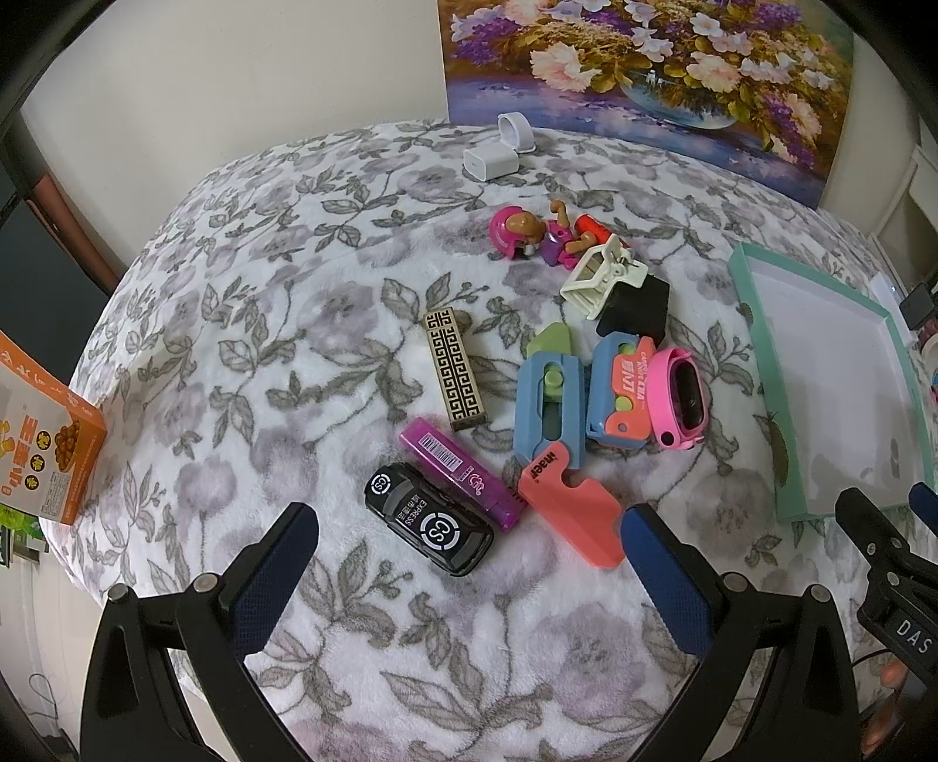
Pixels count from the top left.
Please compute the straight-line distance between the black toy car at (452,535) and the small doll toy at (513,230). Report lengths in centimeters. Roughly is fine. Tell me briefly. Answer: Just about 20 cm.
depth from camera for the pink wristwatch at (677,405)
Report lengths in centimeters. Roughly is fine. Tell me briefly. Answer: The depth is 20 cm.
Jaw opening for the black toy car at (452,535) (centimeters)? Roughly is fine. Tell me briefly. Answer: 3 cm
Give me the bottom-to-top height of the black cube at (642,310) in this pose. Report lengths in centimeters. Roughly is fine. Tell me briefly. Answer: I'd say 3 cm.
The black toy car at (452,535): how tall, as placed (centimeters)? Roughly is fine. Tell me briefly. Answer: Its top is 3 cm up.
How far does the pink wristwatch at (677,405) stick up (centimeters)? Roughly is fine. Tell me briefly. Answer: I'd say 3 cm.
